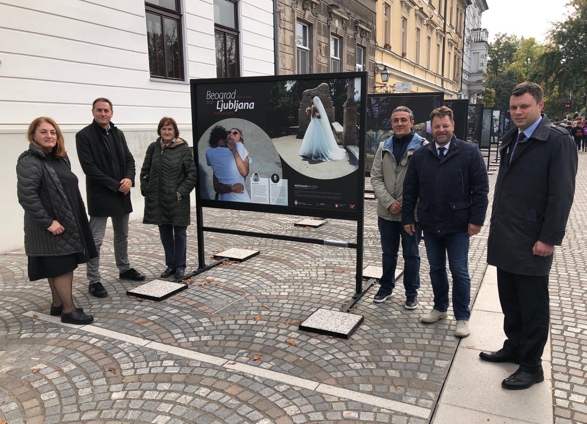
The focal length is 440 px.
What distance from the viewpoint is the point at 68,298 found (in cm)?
409

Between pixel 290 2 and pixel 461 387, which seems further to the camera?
pixel 290 2

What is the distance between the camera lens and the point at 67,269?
3.98m

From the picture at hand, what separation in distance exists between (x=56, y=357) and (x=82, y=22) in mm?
6317

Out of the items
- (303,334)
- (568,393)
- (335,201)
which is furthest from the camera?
(335,201)

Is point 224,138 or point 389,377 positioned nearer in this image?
point 389,377

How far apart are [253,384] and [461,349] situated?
5.64 ft

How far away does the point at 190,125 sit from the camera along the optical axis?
1014cm

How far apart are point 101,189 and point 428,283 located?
3909 millimetres

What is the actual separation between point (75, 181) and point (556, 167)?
4000 mm

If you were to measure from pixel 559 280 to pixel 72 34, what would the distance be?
822 cm

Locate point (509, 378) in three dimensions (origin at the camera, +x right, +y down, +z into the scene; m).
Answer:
(1.50, 1.16, 3.04)

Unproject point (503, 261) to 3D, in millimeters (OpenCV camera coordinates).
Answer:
(1497, 352, 3113)

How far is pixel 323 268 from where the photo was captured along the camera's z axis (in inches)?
224

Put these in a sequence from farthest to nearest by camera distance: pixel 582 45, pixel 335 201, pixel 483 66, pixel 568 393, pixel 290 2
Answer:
pixel 483 66 > pixel 582 45 > pixel 290 2 > pixel 335 201 > pixel 568 393

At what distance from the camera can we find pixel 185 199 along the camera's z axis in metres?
5.11

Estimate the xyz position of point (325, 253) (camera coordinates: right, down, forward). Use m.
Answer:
(0.47, 0.60, 6.30)

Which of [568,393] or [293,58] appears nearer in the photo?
[568,393]

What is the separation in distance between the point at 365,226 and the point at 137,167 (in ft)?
15.4

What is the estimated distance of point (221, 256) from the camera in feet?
20.2

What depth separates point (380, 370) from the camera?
324cm

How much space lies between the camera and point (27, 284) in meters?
5.12

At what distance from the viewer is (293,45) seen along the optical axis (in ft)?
46.6
